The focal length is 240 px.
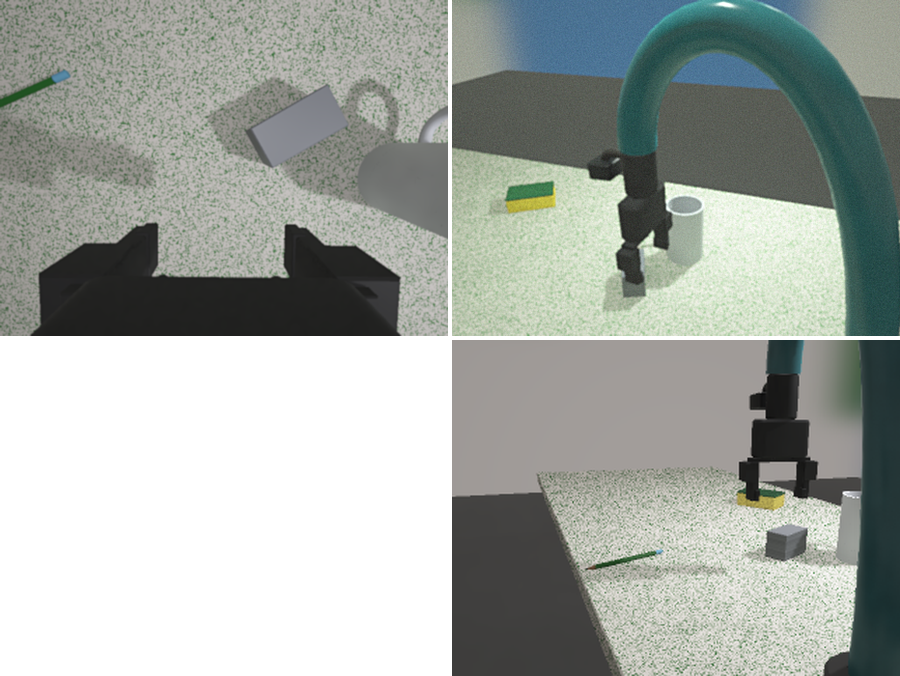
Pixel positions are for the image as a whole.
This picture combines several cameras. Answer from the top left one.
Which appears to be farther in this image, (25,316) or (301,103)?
(25,316)

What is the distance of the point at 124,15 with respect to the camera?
0.235m

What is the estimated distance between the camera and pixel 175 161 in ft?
0.820

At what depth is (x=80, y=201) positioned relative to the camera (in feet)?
0.831

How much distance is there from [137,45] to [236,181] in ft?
0.549

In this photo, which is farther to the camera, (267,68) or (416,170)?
(267,68)

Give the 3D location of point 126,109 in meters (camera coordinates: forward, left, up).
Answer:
(0.244, 0.098, 0.059)

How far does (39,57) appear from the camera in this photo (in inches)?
9.37

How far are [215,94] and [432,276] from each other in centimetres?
30.7

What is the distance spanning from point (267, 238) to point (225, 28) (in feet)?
0.715

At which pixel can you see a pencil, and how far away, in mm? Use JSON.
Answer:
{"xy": [34, 87], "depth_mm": 234}

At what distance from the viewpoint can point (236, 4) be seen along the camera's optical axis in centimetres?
23.5

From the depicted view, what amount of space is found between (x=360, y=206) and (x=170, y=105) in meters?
0.224

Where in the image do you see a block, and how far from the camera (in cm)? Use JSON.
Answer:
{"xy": [296, 127], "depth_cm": 20.1}

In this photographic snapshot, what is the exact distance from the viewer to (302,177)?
253 mm

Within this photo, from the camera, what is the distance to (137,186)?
0.828 feet

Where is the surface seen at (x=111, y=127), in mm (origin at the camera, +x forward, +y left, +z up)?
(246, 114, 41)

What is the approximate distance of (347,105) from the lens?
0.807 ft

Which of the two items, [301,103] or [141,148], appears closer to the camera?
[301,103]
